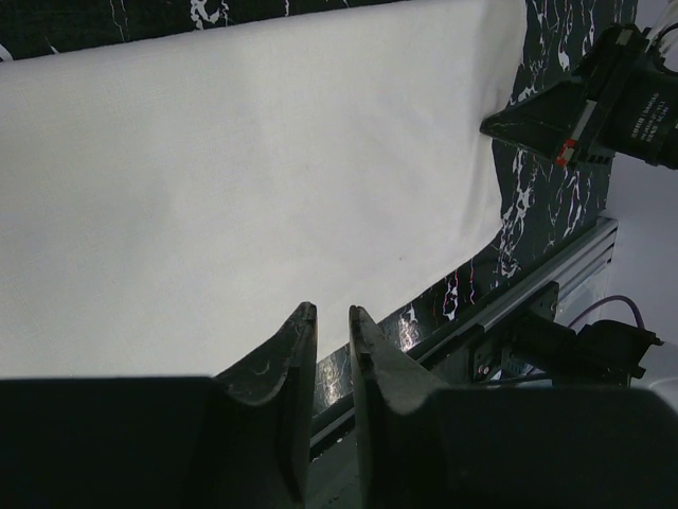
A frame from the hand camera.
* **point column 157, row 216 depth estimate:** 226 mm
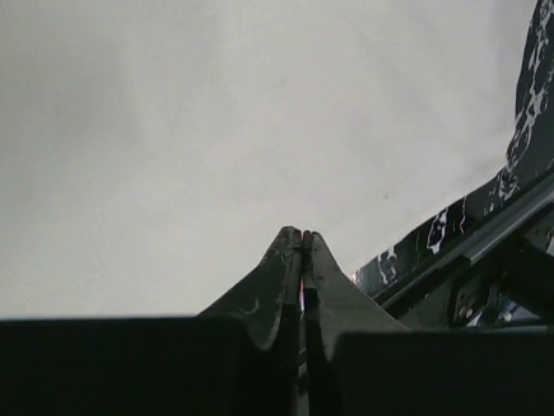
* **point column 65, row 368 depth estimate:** 34 mm
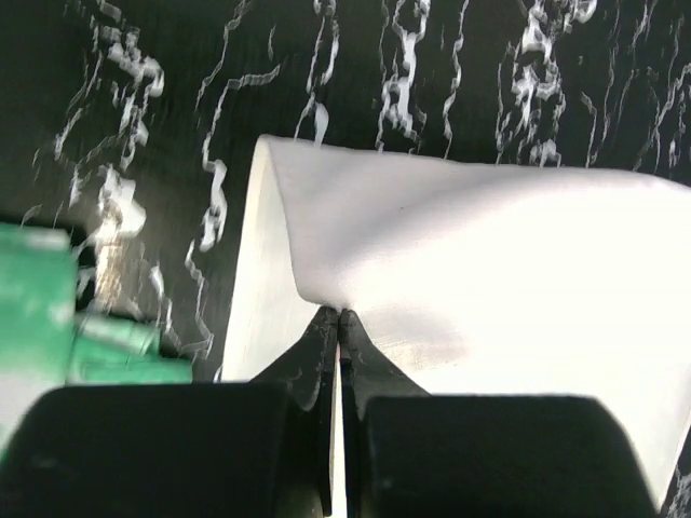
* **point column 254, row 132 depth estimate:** 257 mm
